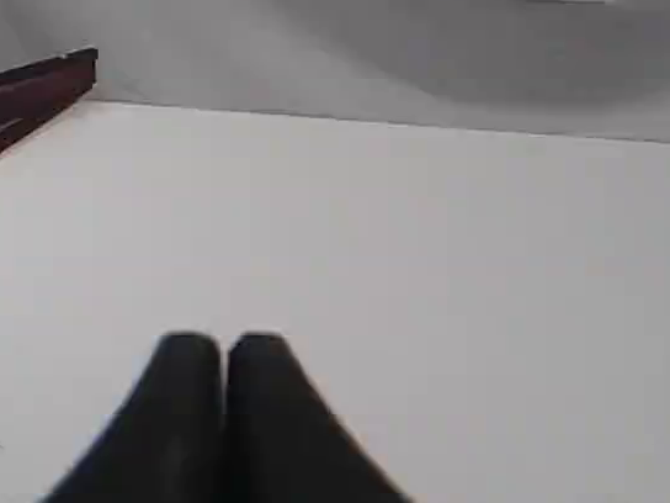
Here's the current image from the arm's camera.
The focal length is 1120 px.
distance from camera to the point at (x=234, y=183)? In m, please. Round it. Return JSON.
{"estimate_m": 0.60}
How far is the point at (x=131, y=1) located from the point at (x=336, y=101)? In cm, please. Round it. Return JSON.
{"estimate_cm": 28}
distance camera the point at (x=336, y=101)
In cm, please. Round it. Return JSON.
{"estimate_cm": 140}
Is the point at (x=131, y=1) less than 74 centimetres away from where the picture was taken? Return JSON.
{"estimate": false}
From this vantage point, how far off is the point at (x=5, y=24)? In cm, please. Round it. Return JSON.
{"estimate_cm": 131}
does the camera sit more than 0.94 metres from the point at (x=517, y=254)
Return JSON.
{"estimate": false}
